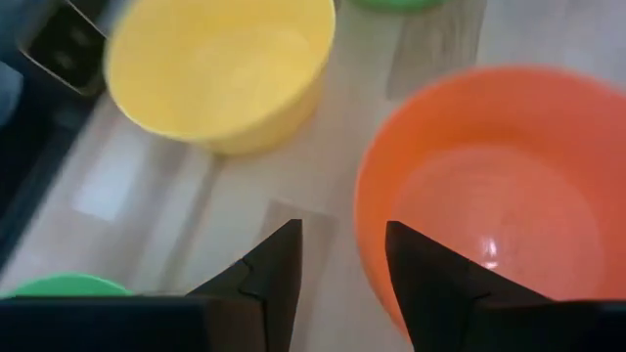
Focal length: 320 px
<question>If the green bowl @ column 74, row 284 were nudged away from the picture's centre line, which way would it travel, left or right?</question>
<answer>Left</answer>
<question>Would the orange mini bowl @ column 494, row 165 be cut away before the middle if you cropped the photo bit by bit from its right side?</question>
<answer>Yes</answer>
